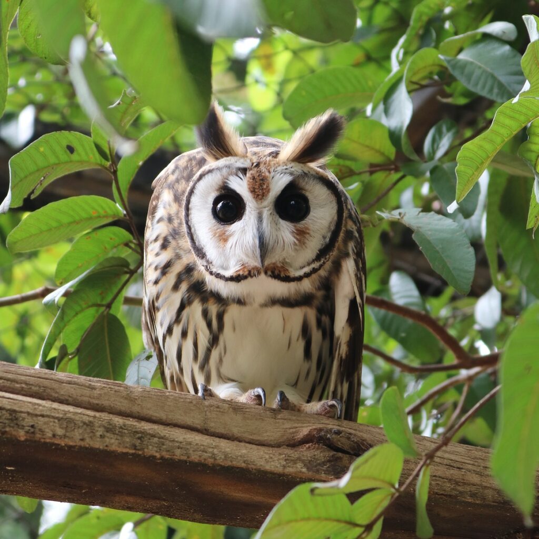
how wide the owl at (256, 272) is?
~156mm

